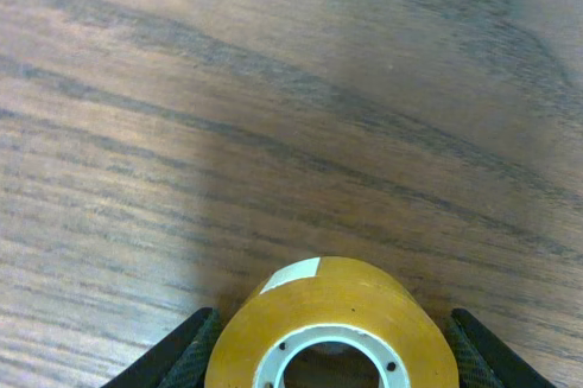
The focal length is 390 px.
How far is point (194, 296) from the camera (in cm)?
9.9
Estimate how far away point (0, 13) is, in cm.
9.6
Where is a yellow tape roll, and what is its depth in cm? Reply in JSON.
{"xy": [330, 299], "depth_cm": 7.6}
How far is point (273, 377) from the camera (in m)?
0.08
